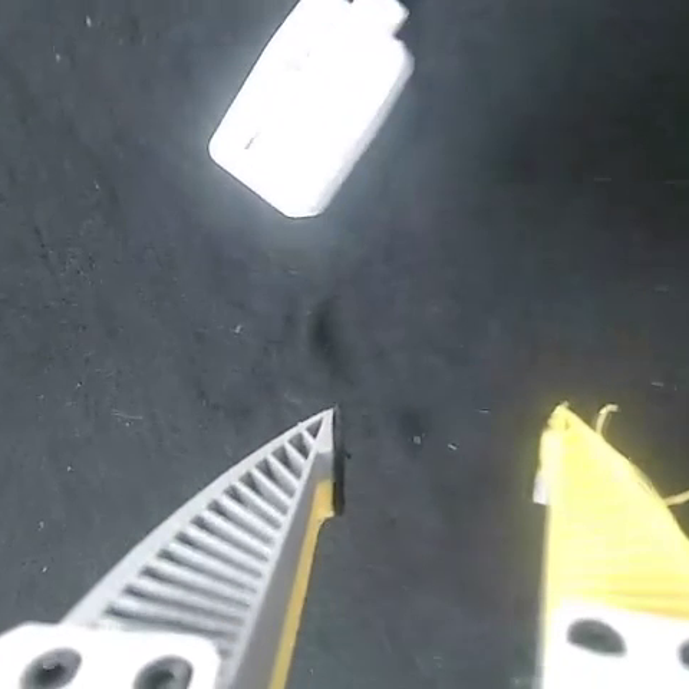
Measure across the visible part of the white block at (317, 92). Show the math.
Physical span ≈ 3.1 cm
Edges: (261, 55), (376, 131)
Apparent span = √((376 - 261)² + (131 - 55)²) = 138 px
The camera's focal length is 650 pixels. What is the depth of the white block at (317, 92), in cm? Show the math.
Distance = focal length · physical span / apparent span = 650 · 3.1 / 138 = 14.6 cm
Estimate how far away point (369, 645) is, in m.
0.23
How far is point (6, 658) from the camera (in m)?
0.07
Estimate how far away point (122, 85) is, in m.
0.18
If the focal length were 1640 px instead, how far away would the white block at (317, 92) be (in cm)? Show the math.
Distance = focal length · physical span / apparent span = 1640 · 3.1 / 138 = 36.8 cm
